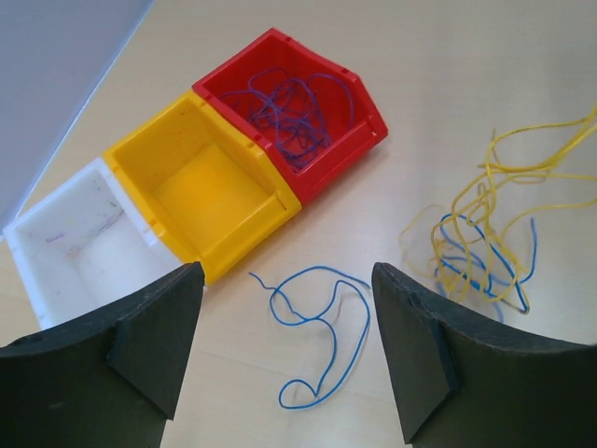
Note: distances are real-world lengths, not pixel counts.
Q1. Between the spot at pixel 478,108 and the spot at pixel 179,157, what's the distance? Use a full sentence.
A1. The direct distance between the spot at pixel 478,108 and the spot at pixel 179,157 works out to 34.7 cm.

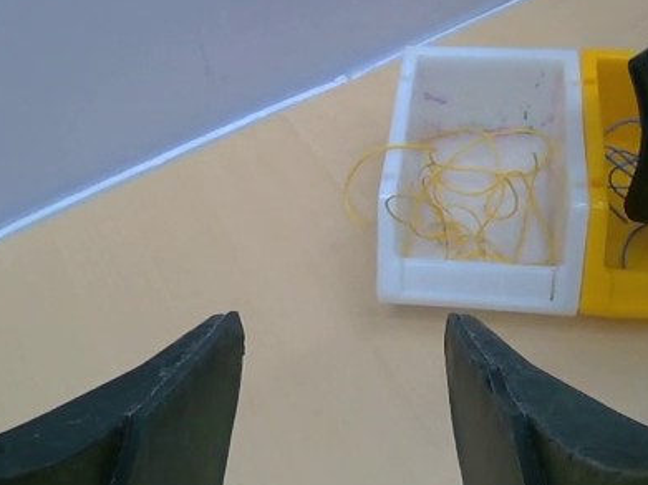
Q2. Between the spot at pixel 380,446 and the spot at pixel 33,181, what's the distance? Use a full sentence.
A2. The direct distance between the spot at pixel 380,446 and the spot at pixel 33,181 works out to 32.7 cm.

